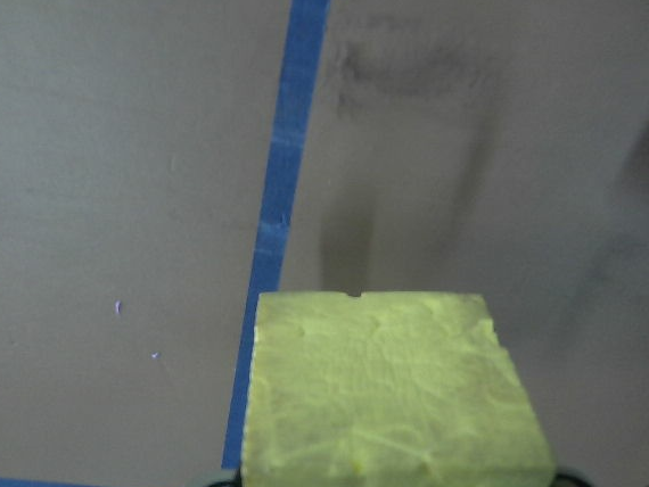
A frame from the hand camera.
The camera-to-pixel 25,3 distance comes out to 13.9 centimeters.
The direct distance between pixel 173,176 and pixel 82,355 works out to 8.0 centimeters.
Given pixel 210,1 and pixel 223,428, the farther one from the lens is pixel 223,428.
